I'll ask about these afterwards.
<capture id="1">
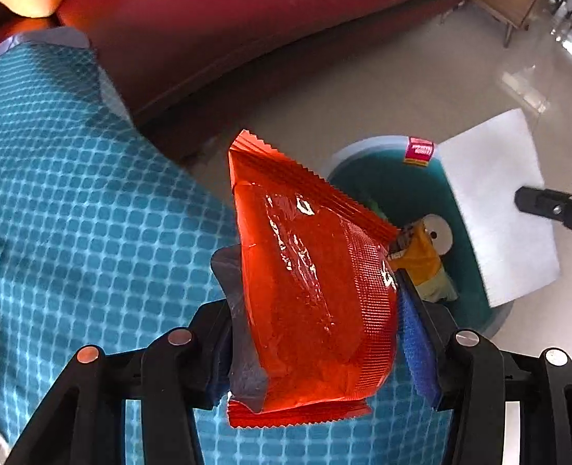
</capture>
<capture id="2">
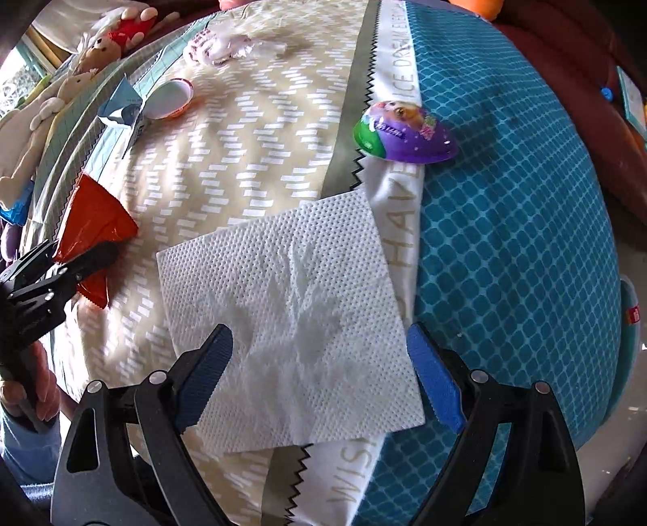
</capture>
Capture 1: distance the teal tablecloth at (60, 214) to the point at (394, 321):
218 millimeters
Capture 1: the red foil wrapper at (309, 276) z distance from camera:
93 millimeters
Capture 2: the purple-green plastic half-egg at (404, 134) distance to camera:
122 millimeters
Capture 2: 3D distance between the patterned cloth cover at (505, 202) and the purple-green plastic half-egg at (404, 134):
83 millimeters
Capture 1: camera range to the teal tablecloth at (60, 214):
186 millimeters
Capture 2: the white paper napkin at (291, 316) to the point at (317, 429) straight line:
66 millimeters
